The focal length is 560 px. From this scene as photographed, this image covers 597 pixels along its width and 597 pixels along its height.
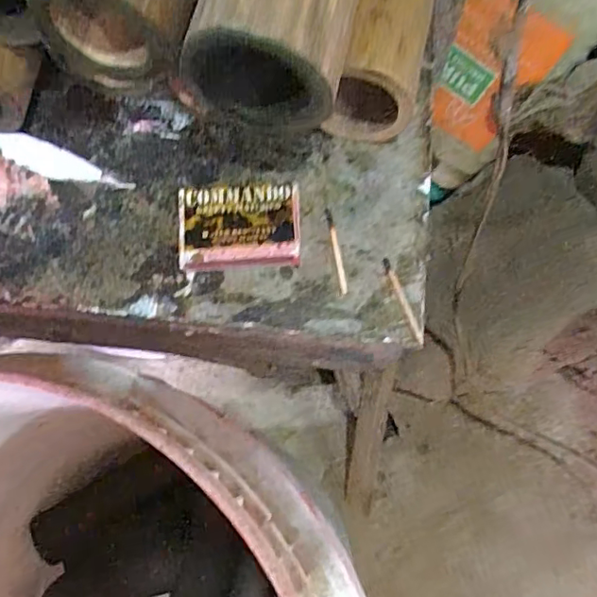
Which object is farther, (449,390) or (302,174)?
(449,390)

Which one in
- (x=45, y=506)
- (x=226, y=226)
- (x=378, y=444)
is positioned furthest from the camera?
(x=378, y=444)

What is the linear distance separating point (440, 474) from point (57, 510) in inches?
16.55

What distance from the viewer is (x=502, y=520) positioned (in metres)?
0.61

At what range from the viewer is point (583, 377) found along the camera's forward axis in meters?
0.57

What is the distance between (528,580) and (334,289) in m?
0.50

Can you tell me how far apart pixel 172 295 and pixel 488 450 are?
48.3 cm

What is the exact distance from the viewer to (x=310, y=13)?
0.633 feet

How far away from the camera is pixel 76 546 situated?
0.60m

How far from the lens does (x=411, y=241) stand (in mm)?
262

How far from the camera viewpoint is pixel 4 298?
262 millimetres

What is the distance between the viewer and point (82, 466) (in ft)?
1.96

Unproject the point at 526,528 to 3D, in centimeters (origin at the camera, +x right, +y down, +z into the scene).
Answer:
(24.2, 24.4, 59.7)

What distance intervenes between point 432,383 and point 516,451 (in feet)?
0.39

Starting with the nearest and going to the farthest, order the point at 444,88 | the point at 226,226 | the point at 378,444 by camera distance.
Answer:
the point at 226,226, the point at 444,88, the point at 378,444

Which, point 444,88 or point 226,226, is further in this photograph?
point 444,88

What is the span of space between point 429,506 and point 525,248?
0.31 meters

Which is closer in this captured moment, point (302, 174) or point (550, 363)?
point (302, 174)

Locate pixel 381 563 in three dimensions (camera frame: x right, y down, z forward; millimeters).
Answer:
(96, 309, 658)

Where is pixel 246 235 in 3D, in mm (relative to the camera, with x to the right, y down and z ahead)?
(-23, -28, 249)

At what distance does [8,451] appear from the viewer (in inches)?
22.47

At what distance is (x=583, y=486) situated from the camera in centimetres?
58.3

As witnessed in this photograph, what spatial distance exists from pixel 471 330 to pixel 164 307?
382mm
